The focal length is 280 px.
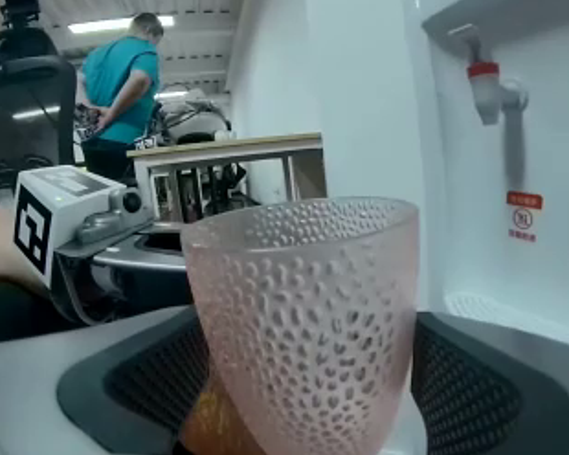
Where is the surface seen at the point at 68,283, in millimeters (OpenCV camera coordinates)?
(-146, 42, 167)

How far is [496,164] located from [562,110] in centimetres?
8.0

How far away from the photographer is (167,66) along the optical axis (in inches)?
175.33

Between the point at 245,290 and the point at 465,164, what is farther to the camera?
the point at 465,164

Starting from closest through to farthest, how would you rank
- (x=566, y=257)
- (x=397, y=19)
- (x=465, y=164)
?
(x=566, y=257) → (x=465, y=164) → (x=397, y=19)

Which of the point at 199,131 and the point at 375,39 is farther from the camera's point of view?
the point at 199,131

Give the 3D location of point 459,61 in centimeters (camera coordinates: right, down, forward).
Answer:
(17.5, -16.3, 21.1)

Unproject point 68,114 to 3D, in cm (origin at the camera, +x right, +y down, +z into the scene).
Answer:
(-65.9, -31.0, 68.1)

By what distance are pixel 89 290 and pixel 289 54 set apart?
2.086m

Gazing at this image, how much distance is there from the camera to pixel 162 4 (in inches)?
110.29

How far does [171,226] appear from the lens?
9.34 inches

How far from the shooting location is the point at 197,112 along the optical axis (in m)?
1.212

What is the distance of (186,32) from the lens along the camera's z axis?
3.294 m

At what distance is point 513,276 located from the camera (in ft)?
0.714

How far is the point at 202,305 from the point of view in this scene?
0.238 feet

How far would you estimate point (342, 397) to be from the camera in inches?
2.74

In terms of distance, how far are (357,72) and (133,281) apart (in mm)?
740

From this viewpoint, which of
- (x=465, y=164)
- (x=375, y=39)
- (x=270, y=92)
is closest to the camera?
(x=465, y=164)

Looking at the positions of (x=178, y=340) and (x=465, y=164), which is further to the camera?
(x=465, y=164)

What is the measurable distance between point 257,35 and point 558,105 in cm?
306.2

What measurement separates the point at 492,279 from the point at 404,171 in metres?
0.397

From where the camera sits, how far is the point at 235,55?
3.784m

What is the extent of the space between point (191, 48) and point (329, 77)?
4434mm
